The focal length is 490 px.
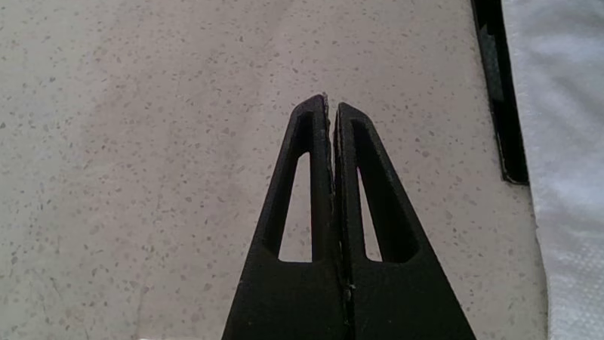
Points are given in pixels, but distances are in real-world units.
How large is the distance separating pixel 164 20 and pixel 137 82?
5.0 cm

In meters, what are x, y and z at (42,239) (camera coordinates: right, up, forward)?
(-0.131, -0.035, 0.242)

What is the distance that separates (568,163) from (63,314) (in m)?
0.274

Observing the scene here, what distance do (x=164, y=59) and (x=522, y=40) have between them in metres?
0.227

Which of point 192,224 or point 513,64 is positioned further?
point 513,64

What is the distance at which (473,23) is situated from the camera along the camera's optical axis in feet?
1.062

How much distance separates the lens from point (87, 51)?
0.291 m

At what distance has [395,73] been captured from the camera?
302 mm

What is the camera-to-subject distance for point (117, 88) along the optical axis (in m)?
0.281

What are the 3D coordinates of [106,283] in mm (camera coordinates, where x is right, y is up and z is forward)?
(-94, -55, 236)

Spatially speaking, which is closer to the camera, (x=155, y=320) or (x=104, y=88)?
(x=155, y=320)

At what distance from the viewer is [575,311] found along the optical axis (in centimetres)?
25.2

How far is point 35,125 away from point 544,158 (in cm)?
28.6

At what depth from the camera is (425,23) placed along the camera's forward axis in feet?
1.050

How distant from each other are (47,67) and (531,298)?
0.297m

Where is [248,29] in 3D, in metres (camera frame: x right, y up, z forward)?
(-0.035, 0.090, 0.307)

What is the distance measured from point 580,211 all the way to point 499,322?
7.7 cm

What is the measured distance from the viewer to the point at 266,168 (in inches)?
10.54

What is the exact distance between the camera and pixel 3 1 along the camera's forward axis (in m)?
0.303

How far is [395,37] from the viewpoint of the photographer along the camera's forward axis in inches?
12.34

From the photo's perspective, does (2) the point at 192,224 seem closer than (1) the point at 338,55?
Yes
